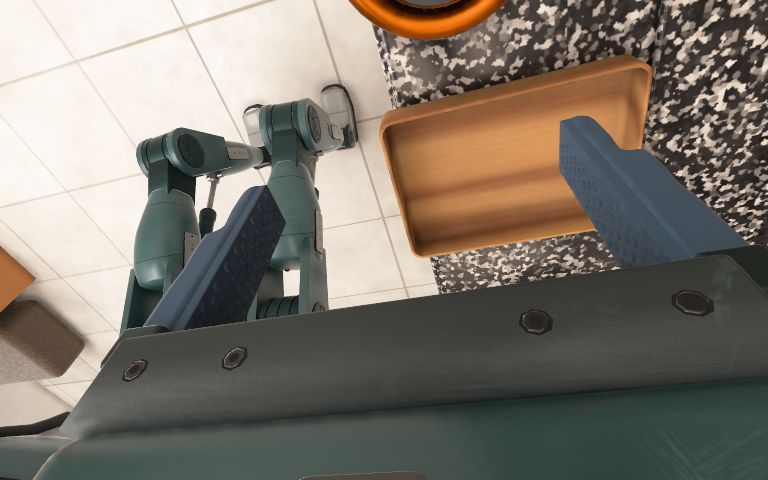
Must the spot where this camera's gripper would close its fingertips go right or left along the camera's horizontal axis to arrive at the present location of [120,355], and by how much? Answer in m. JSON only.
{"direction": "left", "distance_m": 0.061}

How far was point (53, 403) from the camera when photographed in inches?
95.29

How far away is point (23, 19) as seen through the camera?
1.106 metres

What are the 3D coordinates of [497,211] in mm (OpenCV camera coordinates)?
(101, -25, 344)

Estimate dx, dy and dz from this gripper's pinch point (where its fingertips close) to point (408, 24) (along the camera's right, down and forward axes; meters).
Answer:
(0.006, -0.107, 0.086)

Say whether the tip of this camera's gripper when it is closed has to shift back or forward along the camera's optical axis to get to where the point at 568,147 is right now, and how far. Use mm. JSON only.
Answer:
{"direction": "back", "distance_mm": 24}

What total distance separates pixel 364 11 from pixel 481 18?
71mm

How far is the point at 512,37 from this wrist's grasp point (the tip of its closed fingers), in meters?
0.175

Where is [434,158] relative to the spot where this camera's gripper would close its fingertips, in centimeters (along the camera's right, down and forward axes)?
(3.2, -4.2, 16.5)

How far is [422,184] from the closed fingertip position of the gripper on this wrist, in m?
0.184

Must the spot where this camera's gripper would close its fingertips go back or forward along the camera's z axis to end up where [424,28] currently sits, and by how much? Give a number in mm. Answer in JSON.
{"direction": "forward", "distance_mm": 87}

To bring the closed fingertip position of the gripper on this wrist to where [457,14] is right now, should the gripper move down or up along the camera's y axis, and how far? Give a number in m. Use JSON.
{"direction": "up", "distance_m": 0.111}

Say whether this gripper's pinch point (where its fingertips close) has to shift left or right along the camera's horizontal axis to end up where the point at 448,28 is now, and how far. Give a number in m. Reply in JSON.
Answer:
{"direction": "right", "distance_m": 0.030}

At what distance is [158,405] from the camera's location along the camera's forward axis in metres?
0.064

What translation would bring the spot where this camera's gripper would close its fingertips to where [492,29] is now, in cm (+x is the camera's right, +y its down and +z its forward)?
(6.3, -11.6, 10.8)

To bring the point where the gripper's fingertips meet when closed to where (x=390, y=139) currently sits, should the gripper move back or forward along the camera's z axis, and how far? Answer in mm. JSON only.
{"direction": "forward", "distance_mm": 155}

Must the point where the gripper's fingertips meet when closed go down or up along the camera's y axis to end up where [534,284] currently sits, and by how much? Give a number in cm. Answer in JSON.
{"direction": "down", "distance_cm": 3.2}

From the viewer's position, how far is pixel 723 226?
0.258 ft
